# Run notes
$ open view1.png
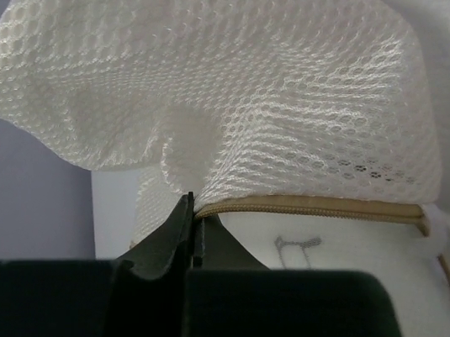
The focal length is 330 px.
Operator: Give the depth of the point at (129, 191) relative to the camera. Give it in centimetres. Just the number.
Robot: 36.4
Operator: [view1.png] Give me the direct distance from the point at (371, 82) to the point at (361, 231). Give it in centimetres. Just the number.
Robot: 7.7
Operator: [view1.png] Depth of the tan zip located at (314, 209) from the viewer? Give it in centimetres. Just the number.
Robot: 11.9
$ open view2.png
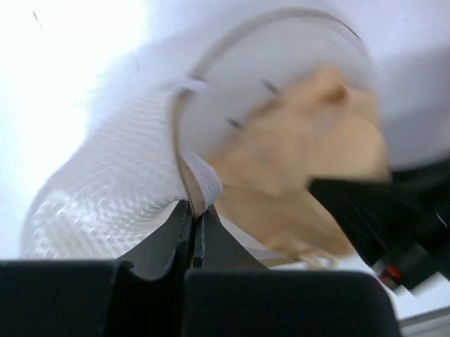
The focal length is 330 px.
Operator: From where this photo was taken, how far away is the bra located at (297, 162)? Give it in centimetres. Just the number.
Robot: 26.2
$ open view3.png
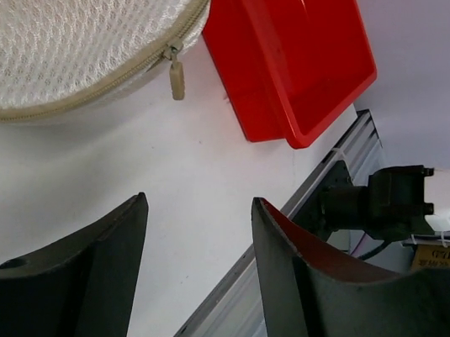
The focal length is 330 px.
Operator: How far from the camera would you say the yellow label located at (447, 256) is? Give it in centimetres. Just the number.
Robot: 71.5
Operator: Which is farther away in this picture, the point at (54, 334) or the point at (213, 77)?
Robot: point at (213, 77)
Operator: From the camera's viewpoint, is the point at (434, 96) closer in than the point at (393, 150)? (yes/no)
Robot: yes
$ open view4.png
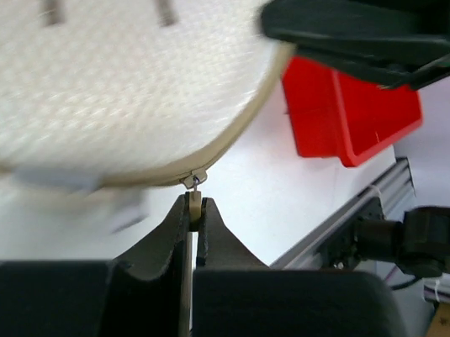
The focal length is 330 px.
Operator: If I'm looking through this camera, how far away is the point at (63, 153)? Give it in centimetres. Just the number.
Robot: 11.0
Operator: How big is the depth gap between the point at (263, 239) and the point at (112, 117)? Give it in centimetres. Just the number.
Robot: 26.7
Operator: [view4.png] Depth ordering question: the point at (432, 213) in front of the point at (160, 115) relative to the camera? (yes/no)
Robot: no
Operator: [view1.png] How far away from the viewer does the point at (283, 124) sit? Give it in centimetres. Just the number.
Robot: 13.1
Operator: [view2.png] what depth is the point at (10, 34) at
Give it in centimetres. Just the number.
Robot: 20.7
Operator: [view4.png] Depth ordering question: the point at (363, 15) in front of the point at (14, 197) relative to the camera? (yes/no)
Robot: yes
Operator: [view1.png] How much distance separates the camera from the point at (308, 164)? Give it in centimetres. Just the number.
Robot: 12.2
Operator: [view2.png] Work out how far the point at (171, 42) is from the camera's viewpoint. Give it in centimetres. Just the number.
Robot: 22.7
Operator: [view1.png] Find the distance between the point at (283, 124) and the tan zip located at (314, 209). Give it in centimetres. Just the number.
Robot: 3.5
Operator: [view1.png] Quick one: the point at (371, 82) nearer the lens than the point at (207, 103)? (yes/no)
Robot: yes
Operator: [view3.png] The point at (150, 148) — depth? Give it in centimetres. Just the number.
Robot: 30.2
